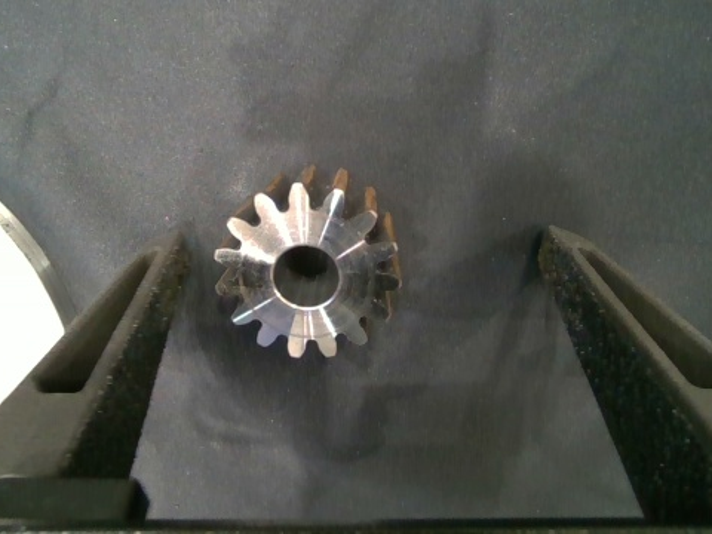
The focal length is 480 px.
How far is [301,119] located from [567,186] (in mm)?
68

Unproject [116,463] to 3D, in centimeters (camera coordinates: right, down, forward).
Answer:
(-4.2, 3.4, 8.0)

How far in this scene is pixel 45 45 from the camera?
11.2cm

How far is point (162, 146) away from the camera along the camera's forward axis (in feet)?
0.396

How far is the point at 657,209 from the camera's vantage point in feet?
0.412

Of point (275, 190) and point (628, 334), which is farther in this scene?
point (275, 190)

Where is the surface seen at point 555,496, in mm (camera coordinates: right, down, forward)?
(64, 74, 160)

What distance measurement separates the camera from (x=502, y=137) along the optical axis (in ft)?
0.392

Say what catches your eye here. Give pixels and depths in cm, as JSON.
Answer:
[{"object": "gear", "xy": [309, 275], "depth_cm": 12.2}]

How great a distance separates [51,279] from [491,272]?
12.4cm

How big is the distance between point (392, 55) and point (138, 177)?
7.2 centimetres

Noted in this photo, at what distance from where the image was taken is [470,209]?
0.126m

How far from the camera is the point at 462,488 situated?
0.160m

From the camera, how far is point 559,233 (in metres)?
0.121

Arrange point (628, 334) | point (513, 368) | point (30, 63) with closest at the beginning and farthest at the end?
point (628, 334) < point (30, 63) < point (513, 368)

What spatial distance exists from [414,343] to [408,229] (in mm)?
35

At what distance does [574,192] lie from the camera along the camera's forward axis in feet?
0.407
